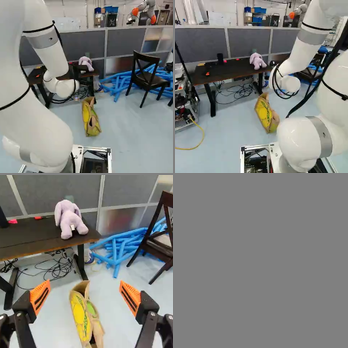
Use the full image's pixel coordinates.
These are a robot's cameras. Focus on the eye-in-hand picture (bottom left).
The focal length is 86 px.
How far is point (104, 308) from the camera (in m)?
0.90
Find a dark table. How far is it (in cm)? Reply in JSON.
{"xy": [20, 244], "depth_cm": 57.1}
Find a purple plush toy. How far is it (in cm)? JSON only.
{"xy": [70, 220], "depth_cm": 56.7}
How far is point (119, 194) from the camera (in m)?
1.13
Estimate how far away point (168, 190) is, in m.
1.29
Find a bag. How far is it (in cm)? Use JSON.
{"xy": [80, 313], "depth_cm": 72.3}
